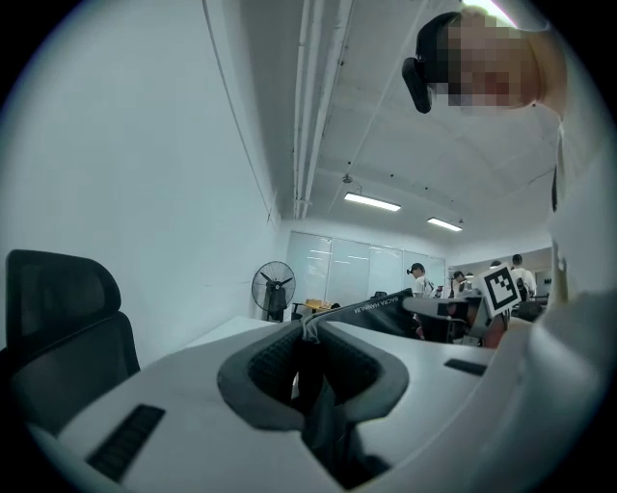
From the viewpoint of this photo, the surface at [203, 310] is 0.8m away.
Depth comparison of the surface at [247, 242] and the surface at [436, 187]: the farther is the surface at [436, 187].
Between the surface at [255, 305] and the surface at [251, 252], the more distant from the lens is the surface at [255, 305].
